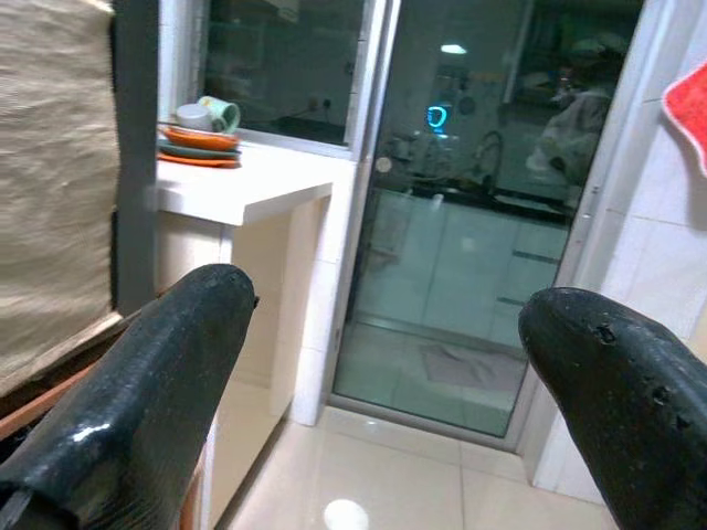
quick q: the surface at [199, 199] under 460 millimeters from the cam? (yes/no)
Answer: no
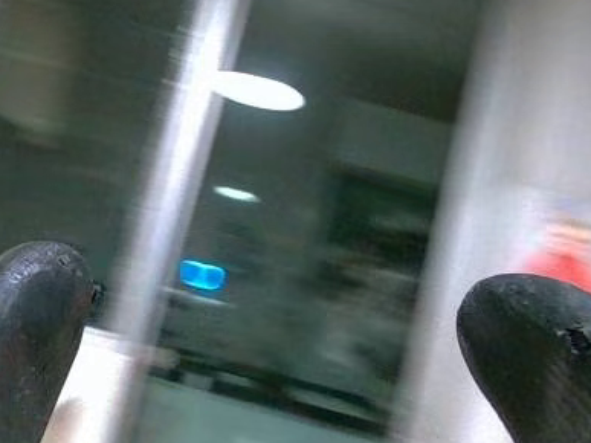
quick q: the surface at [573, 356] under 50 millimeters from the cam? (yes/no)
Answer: no
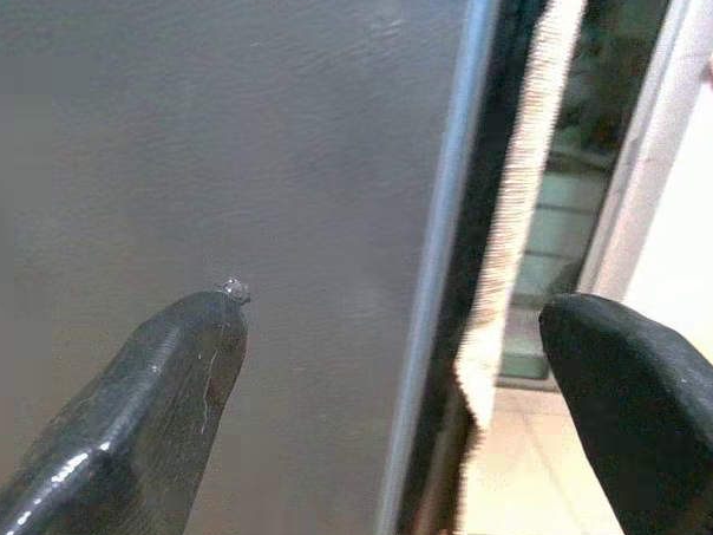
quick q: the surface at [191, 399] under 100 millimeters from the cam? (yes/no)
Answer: yes
